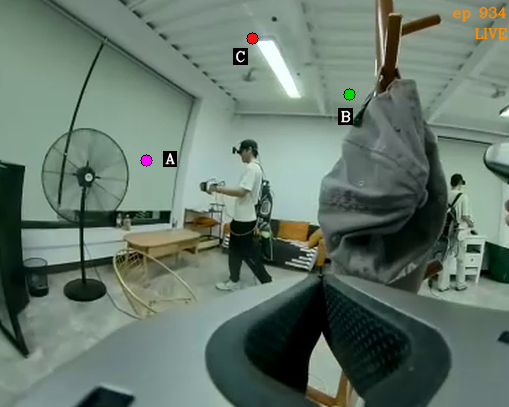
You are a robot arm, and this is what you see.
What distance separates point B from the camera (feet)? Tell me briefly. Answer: Point B sits about 10.8 feet away.
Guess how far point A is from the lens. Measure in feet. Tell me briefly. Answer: Maybe 12.0 feet.
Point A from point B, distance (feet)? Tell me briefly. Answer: Estimated: 13.4 feet.
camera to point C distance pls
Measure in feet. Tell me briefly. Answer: Close to 8.0 feet.
